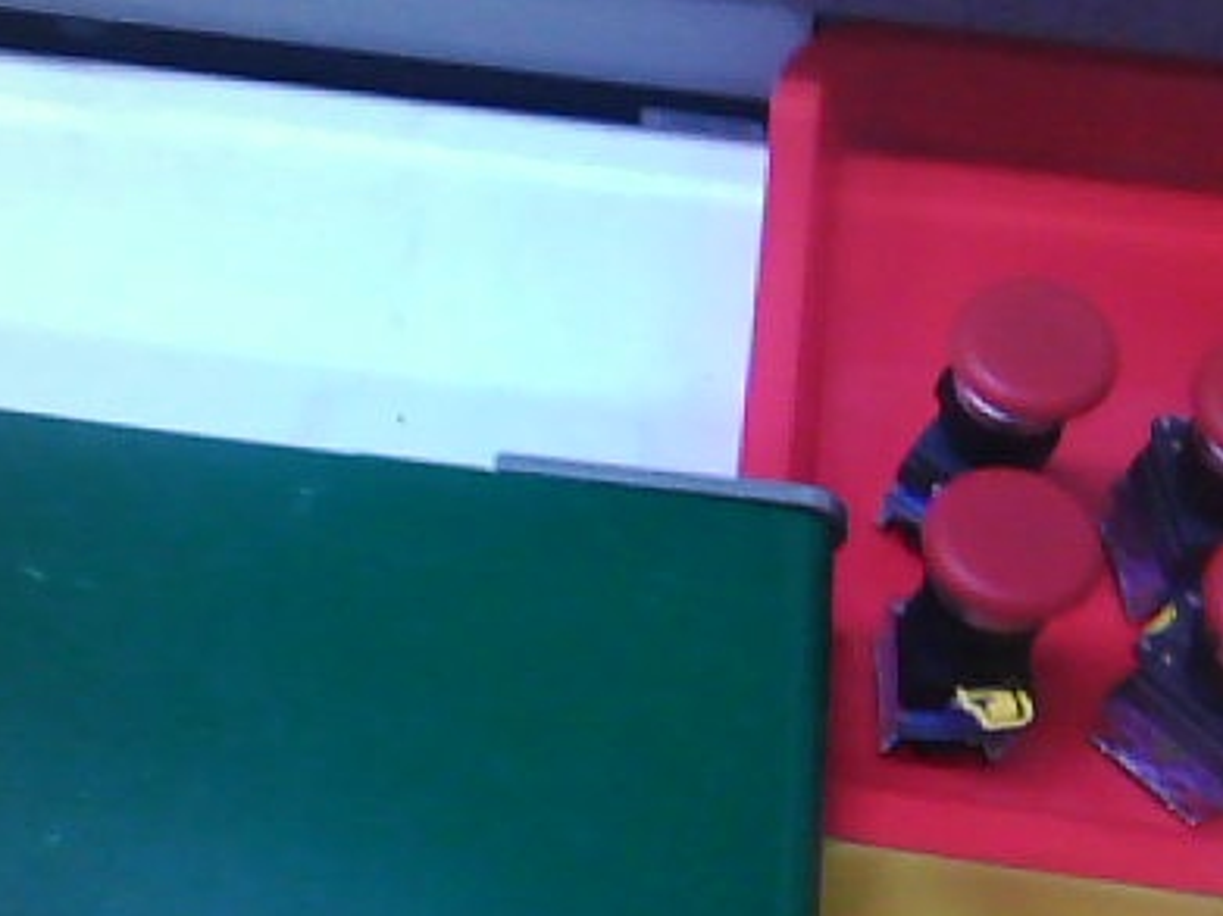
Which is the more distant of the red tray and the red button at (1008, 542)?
The red tray
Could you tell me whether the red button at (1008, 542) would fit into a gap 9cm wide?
Yes
